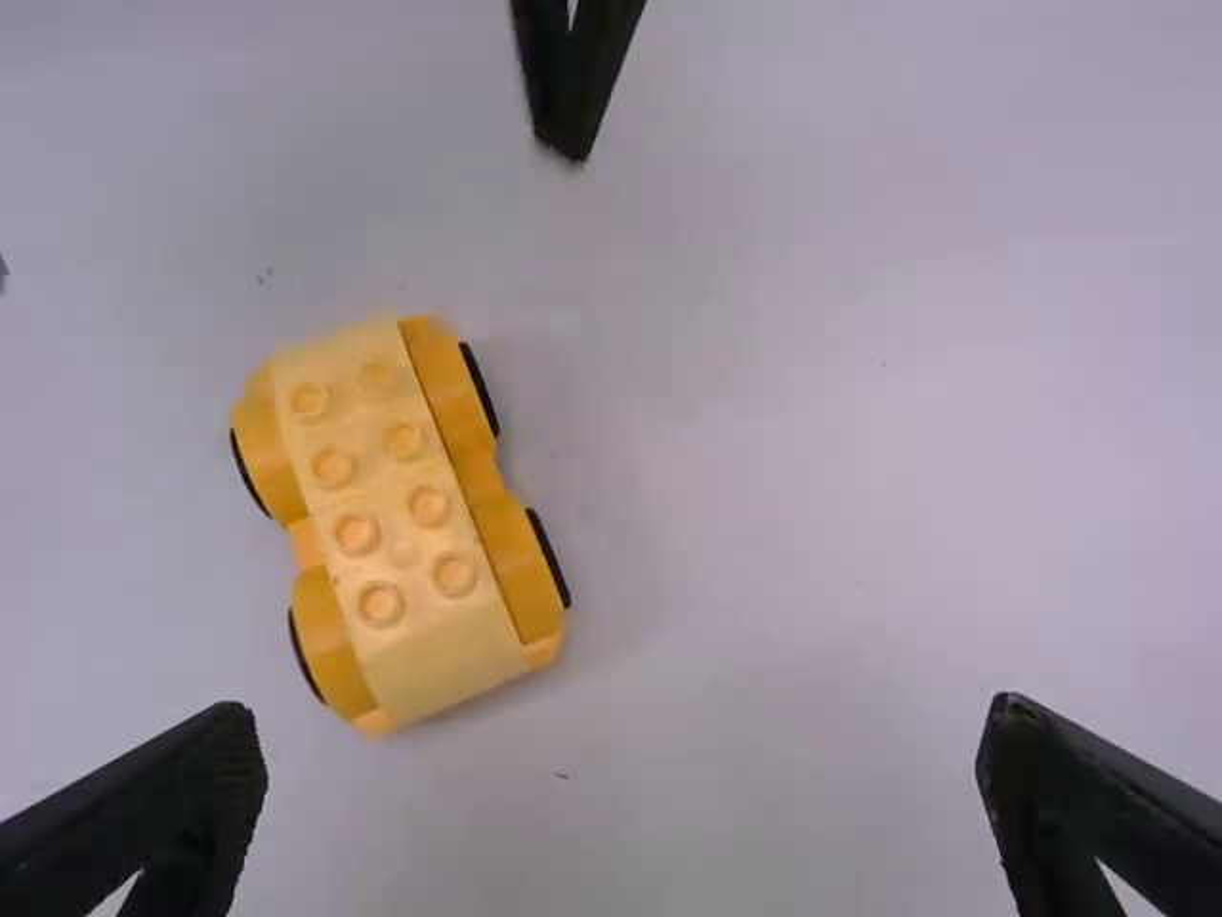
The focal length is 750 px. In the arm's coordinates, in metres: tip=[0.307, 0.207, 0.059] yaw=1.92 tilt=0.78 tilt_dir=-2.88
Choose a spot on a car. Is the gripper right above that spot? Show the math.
Car: at (400, 520)
Going straight down, the gripper lands at: (587, 731)
Error right in the picture ~ -0.042 m
Error up in the picture ~ 0.043 m
Picture right, in the arm's axes = (cos(yaw), sin(yaw)) = (cos(1.92), sin(1.92)) = (-0.342, 0.940)
Picture up, in the arm's axes = (-sin(yaw), cos(yaw)) = (-0.940, -0.342)
Move = error right * picture right + error up * picture up = -0.042 * (-0.342, 0.940) + 0.043 * (-0.940, -0.342) = (-0.026, -0.054) m
New position = tip + move = (0.307, 0.207) + (-0.026, -0.054) = (0.281, 0.153) m
Length of the move = sqrt((-0.026)**2 + (-0.054)**2) = 0.060 m
Lined up (within 0.02 m)? 0.060 >= 0.02, so no
